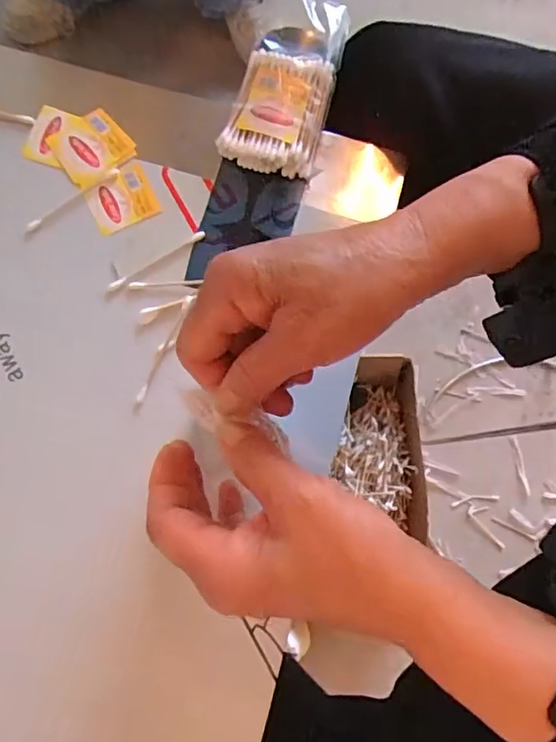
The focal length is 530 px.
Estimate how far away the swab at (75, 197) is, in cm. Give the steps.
Edges: (24, 232), (119, 170)
Actual span ≈ 7.5 cm
Apparent span = √((119 - 24)² + (232 - 170)²) = 113 px
Depth = focal length · actual span / apparent span = 530 · 7.5 / 113 = 35.2 cm
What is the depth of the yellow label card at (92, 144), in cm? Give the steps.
Edges: (61, 168), (119, 126)
Actual span ≈ 4.9 cm
Apparent span = √((119 - 61)² + (168 - 126)²) = 72 px
Depth = focal length · actual span / apparent span = 530 · 4.9 / 72 = 36.1 cm
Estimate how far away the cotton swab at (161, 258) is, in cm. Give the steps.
Edges: (106, 292), (205, 234)
Actual span ≈ 7.5 cm
Apparent span = √((205 - 106)² + (292 - 234)²) = 115 px
Depth = focal length · actual span / apparent span = 530 · 7.5 / 115 = 34.6 cm
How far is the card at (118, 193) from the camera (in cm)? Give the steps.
Edges: (90, 212), (150, 185)
Actual span ≈ 4.4 cm
Apparent span = √((150 - 90)² + (212 - 185)²) = 66 px
Depth = focal length · actual span / apparent span = 530 · 4.4 / 66 = 35.3 cm
